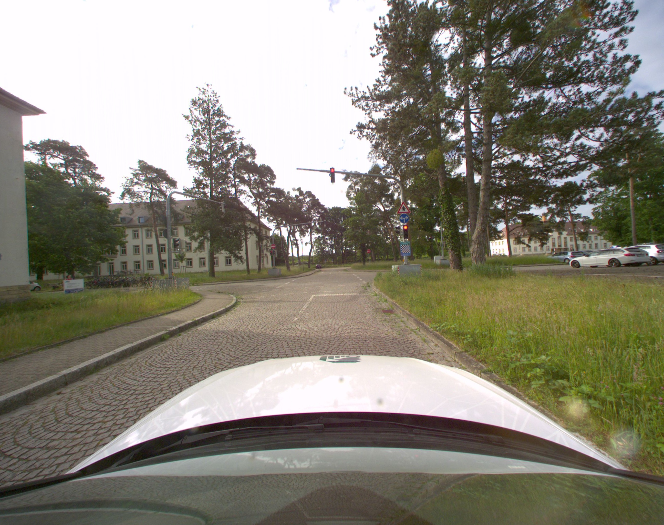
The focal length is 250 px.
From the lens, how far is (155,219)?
1769 inches

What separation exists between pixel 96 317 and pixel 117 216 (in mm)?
32357

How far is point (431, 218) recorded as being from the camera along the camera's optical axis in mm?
41045

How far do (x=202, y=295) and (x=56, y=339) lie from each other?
375 inches

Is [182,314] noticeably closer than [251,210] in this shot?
Yes

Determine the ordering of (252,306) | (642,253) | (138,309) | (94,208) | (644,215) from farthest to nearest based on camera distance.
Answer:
(644,215) → (94,208) → (642,253) → (252,306) → (138,309)

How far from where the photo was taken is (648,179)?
5332 centimetres

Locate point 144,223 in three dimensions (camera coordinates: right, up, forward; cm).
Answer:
(-4356, 850, 5643)

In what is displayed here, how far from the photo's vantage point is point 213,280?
28670mm

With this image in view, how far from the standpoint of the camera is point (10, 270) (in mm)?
14570

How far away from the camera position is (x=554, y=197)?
1595 cm

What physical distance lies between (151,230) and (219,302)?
1807 inches

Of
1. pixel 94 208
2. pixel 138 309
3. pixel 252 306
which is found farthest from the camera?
pixel 94 208

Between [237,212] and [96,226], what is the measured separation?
47.5ft

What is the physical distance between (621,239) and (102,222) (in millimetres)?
122999

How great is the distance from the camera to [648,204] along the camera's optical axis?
53.6 metres

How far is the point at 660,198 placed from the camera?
5659 centimetres

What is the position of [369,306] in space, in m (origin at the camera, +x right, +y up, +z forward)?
(1.13, -1.54, 8.47)

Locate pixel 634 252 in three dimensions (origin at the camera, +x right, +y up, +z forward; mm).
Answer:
(20885, 607, 17403)

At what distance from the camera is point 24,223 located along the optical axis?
1531 cm

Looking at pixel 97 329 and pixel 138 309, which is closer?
pixel 97 329

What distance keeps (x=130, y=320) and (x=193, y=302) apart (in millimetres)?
3784

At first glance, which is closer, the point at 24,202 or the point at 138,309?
the point at 138,309
